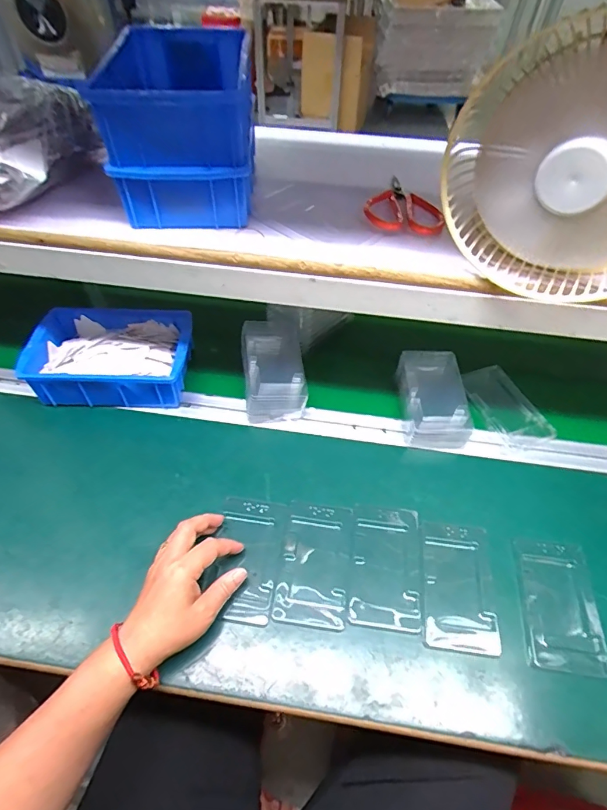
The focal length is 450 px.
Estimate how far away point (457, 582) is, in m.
0.465
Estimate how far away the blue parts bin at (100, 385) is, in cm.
61.5
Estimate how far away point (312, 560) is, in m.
0.477
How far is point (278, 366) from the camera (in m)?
0.586
